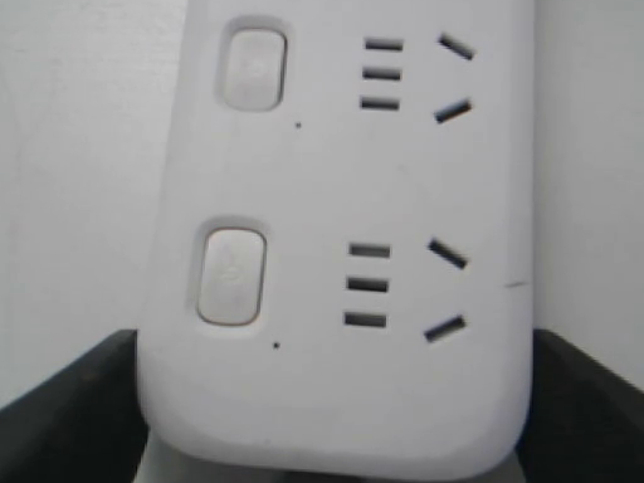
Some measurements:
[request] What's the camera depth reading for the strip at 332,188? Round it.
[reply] 11cm
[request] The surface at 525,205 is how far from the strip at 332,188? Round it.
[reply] 3cm
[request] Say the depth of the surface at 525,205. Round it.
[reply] 11cm
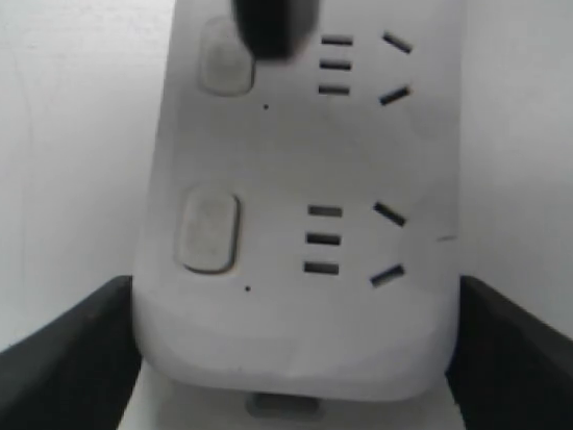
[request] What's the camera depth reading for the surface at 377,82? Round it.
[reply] 12cm
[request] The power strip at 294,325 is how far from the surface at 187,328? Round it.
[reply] 2cm
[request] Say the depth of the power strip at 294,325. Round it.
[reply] 10cm
